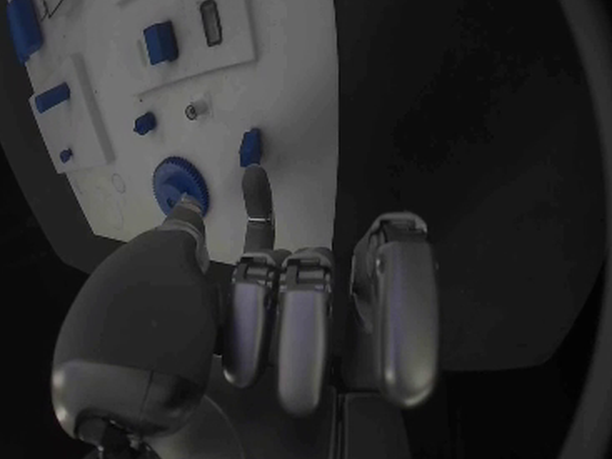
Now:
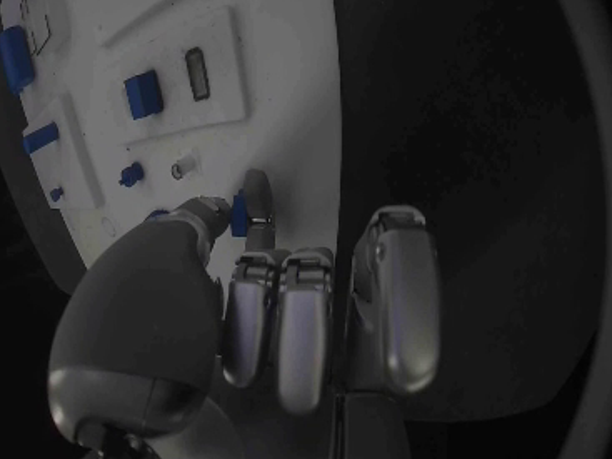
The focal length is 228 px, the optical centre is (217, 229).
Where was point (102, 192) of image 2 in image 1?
[113, 149]
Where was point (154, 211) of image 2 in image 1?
[166, 158]
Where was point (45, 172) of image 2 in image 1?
[53, 135]
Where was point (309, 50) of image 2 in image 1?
[310, 1]
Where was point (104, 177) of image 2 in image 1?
[115, 133]
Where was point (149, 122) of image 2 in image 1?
[163, 69]
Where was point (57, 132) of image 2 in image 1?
[68, 92]
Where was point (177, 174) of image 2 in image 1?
[191, 114]
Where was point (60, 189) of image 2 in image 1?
[69, 150]
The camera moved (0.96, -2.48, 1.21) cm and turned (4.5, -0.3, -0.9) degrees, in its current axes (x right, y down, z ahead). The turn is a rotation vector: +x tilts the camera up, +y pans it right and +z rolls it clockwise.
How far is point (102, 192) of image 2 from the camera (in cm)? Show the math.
In image 1: (113, 149)
Lens distortion: too large to triangulate
Estimated depth ≈ 23.4 cm
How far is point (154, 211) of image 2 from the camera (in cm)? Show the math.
In image 1: (166, 158)
Lens distortion: too large to triangulate
Estimated depth ≈ 20.5 cm
